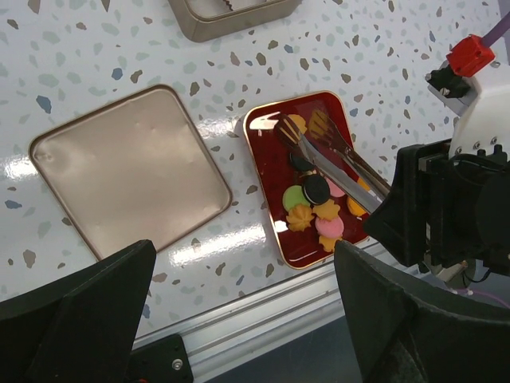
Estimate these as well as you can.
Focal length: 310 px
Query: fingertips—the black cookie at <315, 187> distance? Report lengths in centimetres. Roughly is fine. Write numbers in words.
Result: Thirty-two centimetres.
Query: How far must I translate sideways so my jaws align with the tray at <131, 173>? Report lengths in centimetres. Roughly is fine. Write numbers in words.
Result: Fifteen centimetres left.
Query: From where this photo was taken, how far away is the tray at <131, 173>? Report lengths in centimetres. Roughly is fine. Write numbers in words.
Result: Thirty-nine centimetres.
